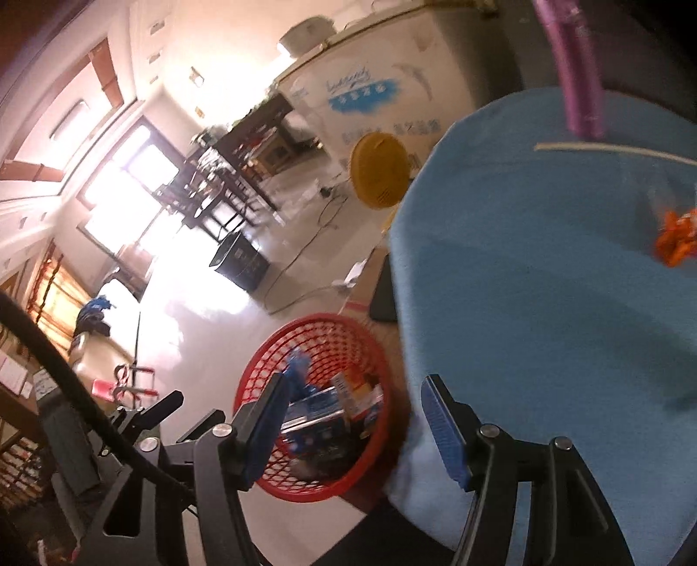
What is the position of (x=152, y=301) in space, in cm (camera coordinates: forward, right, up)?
(313.3, -291.8, 8.6)

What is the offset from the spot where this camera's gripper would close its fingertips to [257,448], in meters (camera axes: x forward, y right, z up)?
(-0.054, -0.032, -0.010)

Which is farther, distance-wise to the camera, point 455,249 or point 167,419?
point 167,419

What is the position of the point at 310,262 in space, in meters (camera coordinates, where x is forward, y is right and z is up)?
(1.421, -0.225, 0.242)

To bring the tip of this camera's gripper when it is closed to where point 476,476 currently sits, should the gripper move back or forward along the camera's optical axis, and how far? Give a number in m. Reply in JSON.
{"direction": "back", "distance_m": 0.071}

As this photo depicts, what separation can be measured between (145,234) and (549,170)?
5.572 meters

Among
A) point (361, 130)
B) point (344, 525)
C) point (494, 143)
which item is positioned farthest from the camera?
point (361, 130)

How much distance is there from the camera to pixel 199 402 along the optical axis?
1.384 meters

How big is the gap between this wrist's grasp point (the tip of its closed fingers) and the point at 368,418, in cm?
20.0

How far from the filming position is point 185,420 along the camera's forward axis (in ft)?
4.508

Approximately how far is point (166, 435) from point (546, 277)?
216.8 centimetres

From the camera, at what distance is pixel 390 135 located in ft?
3.011

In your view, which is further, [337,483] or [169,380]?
[169,380]

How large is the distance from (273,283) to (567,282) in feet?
4.898

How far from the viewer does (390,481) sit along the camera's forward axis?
0.229 m

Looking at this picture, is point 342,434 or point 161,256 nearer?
point 342,434

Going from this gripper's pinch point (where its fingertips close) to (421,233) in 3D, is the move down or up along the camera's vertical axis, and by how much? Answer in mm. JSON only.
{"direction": "up", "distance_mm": 109}

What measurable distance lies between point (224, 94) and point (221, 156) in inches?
69.92

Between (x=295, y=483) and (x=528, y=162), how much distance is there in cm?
47.6

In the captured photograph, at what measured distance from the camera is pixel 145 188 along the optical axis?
3.484m

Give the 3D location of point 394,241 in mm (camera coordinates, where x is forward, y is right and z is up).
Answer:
(268, 43, 68)

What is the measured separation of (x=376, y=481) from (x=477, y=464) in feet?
0.844

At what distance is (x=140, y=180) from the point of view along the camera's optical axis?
10.995ft

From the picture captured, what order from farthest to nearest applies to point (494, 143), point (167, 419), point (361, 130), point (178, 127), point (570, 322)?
point (178, 127) > point (167, 419) > point (361, 130) > point (494, 143) > point (570, 322)

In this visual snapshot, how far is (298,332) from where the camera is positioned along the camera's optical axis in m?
0.370

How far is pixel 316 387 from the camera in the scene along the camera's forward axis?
1.193 ft

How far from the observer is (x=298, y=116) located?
86.81 inches
